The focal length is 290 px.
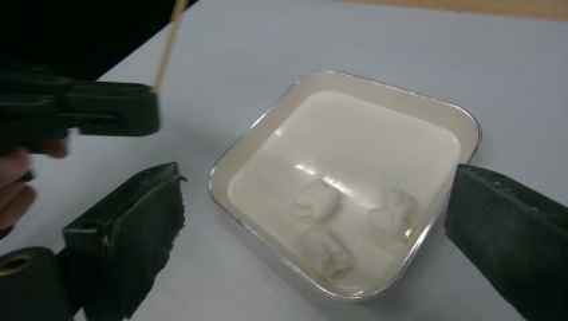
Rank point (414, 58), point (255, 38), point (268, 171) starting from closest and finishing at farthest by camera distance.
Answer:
1. point (268, 171)
2. point (414, 58)
3. point (255, 38)

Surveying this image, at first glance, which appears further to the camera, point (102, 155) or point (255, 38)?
point (255, 38)

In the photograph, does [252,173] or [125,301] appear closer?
[125,301]

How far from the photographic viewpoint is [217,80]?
1.094 feet

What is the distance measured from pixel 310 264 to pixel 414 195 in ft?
0.26

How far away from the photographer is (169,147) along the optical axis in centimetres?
28.8

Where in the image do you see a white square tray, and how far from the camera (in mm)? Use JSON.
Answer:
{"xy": [268, 115], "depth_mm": 248}

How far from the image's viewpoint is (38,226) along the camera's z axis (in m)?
0.28

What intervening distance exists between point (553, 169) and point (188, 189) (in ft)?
0.83

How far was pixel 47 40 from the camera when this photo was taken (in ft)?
2.03

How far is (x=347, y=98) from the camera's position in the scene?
0.830ft

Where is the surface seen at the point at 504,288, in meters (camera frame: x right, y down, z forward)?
(0.054, 0.032, 0.071)

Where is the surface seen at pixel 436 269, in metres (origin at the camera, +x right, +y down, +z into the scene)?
(0.084, 0.060, 0.159)

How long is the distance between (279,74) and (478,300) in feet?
0.82

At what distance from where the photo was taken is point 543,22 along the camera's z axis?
0.24 m

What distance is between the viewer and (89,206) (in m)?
0.27

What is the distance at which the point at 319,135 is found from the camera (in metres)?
0.24

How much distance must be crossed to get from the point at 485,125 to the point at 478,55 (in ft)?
0.25
